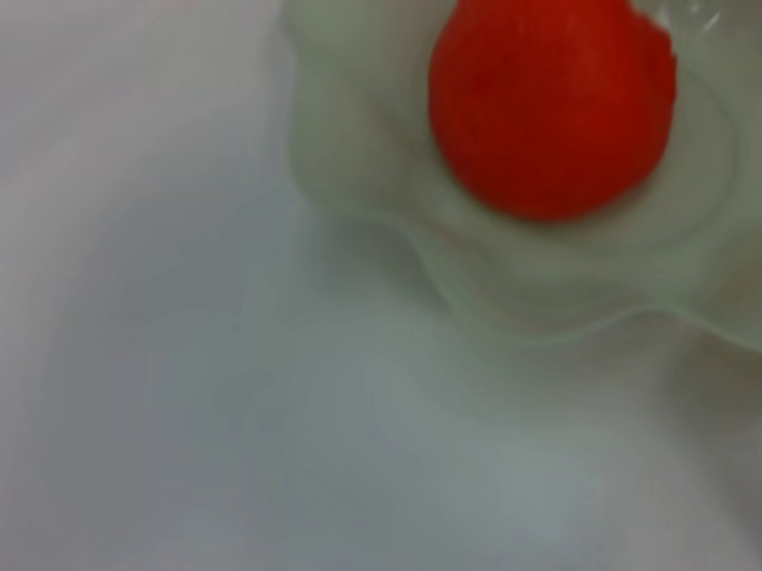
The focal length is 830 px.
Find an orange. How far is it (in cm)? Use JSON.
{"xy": [549, 103], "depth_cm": 24.5}
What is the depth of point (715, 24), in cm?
31.3
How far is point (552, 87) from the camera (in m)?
0.244
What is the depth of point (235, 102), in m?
0.320
